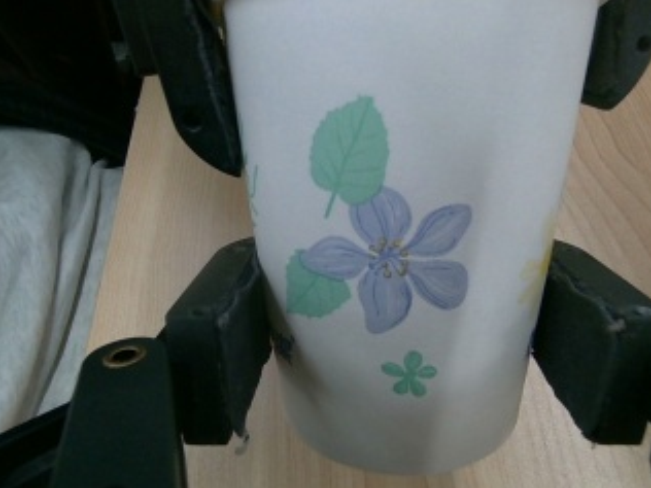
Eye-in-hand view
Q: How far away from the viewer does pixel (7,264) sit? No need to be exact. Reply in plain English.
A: In camera coordinates, pixel (7,264) has a depth of 8 in.
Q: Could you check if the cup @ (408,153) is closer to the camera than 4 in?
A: Yes
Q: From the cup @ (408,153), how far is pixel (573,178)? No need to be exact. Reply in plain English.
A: Pixel (573,178) lies at a distance from the cup @ (408,153) of about 7 in.
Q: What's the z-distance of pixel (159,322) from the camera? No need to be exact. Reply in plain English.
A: The distance from the camera to pixel (159,322) is 8 in.
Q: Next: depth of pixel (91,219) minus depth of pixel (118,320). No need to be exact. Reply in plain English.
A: The camera's distance to pixel (91,219) is greater than its distance to pixel (118,320) by 2 in.
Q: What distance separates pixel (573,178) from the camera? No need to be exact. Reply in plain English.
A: Pixel (573,178) lies at roughly 8 in from the camera.
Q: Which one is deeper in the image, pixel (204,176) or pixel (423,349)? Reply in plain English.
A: For pixel (423,349) versus pixel (204,176), the deeper object is pixel (204,176).
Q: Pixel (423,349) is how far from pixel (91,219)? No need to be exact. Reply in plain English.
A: Pixel (423,349) lies at a distance from pixel (91,219) of about 9 in.
